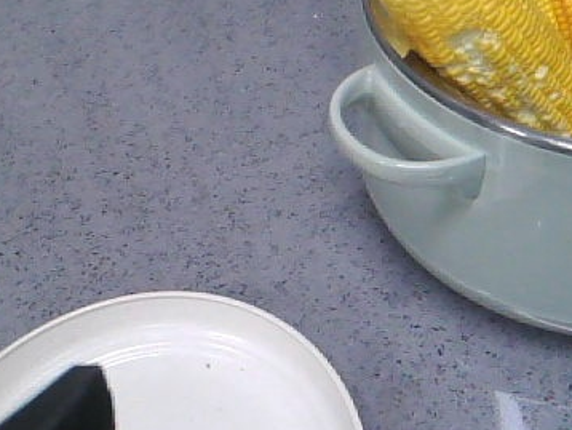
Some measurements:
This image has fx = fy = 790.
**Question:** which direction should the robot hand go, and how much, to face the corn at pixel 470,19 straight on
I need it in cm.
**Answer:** right: 5.2 centimetres, then up: 2.6 centimetres

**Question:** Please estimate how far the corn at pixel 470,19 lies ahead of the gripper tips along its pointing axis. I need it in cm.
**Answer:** 21.0 centimetres

